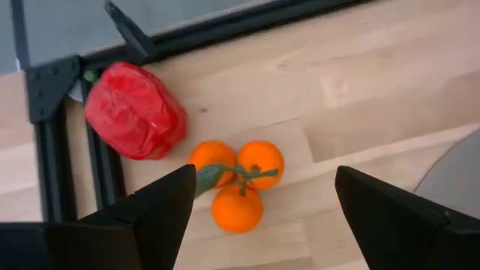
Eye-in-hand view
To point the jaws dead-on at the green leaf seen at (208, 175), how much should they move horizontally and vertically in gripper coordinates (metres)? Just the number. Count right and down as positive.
(-0.039, 0.045)
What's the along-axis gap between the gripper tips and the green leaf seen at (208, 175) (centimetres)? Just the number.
8.6
